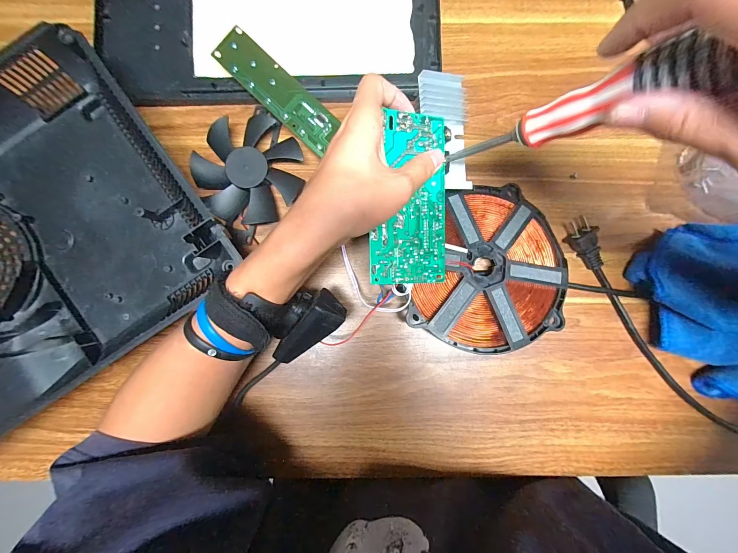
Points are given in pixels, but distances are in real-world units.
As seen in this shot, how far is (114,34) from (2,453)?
0.436 m

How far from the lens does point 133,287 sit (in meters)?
0.304

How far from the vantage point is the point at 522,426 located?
12.26 inches

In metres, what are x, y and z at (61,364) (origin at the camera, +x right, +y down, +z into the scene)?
(-0.292, 0.084, 0.295)

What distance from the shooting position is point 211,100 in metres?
0.327

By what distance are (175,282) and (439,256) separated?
0.829 feet

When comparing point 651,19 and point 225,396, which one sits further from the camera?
point 225,396

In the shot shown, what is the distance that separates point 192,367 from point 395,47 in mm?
356

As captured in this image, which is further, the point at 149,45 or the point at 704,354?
the point at 149,45

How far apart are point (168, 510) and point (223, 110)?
1.125ft

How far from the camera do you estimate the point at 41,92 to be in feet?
0.968

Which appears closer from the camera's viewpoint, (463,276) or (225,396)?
(225,396)

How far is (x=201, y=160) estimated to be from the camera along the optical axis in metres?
0.305

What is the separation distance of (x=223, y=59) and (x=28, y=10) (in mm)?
224

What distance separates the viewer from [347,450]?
31.0 centimetres

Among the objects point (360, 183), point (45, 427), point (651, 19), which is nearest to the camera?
point (651, 19)

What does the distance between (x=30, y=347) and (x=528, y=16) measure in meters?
0.602

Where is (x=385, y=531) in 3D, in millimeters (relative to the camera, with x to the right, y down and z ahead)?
(12, 179, 218)

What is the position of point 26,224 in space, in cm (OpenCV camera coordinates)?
(-33.1, -5.0, 30.0)

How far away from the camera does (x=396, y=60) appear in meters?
0.323

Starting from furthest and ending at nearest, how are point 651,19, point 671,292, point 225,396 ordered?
1. point 671,292
2. point 225,396
3. point 651,19

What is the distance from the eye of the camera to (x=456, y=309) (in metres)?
0.290

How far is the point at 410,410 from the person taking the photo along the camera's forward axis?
0.313m
